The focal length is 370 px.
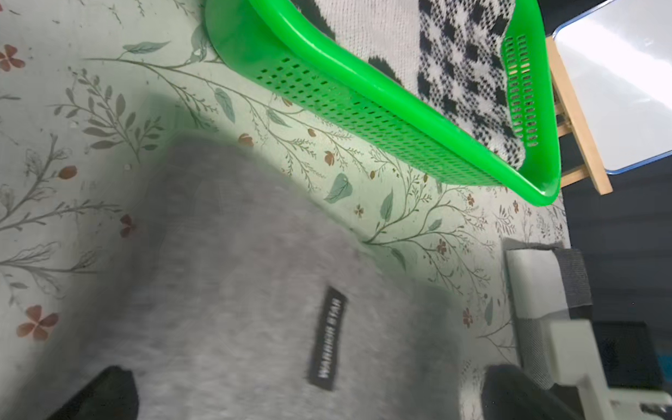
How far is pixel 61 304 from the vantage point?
6.34 inches

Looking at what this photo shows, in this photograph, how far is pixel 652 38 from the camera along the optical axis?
457 mm

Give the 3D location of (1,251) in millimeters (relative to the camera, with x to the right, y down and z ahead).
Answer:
(-144, 17, 147)

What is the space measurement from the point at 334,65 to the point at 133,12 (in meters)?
0.127

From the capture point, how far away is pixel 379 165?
33.5 centimetres

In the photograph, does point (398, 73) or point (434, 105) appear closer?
point (398, 73)

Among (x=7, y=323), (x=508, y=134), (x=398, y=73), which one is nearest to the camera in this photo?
(x=7, y=323)

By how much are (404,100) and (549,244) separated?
0.499 metres

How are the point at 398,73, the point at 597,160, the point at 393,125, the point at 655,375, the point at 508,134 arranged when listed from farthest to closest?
the point at 597,160 > the point at 508,134 > the point at 398,73 > the point at 393,125 > the point at 655,375

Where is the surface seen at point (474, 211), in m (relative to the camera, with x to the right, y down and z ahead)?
(0.161, 0.000, 0.450)

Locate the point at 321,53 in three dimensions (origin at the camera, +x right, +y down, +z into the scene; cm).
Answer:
(-0.7, -6.7, 16.1)

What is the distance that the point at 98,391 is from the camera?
82mm

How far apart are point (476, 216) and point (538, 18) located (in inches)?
8.50

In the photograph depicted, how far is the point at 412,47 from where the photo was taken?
29.8 cm

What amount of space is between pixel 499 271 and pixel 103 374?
0.461 meters

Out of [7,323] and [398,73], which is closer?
[7,323]

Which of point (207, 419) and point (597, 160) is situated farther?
point (597, 160)

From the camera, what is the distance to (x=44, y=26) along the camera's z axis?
0.164 metres

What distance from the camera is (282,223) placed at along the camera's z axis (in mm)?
208

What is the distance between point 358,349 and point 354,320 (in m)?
0.015

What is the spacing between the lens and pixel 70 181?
0.167 metres

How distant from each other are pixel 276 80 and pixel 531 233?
1.543ft

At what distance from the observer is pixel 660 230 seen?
0.638m
